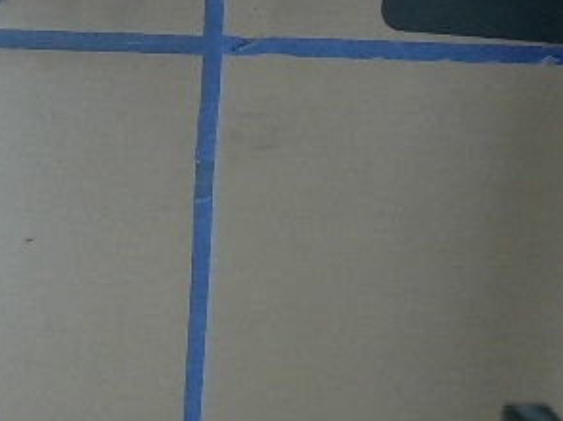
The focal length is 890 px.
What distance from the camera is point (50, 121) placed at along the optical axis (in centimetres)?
45.2

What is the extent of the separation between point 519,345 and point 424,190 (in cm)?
11.2

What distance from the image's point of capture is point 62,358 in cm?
49.9

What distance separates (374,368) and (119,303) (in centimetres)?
15.0

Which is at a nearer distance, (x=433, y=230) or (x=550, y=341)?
(x=433, y=230)

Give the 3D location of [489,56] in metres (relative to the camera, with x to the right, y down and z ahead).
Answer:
(0.108, -0.081, 0.475)

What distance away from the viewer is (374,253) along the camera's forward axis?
504 mm

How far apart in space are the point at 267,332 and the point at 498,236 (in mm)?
138

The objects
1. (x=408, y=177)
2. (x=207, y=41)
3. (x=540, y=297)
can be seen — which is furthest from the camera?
(x=540, y=297)

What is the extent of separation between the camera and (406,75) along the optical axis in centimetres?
47.3

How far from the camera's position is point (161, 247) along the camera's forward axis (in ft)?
1.591

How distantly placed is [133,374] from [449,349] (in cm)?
18.0

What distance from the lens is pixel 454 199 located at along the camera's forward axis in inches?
19.71

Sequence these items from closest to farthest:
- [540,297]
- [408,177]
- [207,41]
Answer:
1. [207,41]
2. [408,177]
3. [540,297]

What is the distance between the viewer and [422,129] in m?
0.484

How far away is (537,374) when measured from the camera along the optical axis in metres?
0.545

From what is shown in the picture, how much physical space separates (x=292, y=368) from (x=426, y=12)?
211mm

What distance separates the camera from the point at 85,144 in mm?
459

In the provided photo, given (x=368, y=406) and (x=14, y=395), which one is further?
(x=368, y=406)

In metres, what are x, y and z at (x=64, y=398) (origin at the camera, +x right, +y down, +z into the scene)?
(-0.123, 0.107, 0.507)

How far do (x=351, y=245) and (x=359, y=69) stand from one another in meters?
0.098

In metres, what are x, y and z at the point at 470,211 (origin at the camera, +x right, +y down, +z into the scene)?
(0.102, 0.000, 0.504)

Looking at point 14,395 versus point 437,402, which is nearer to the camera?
point 14,395
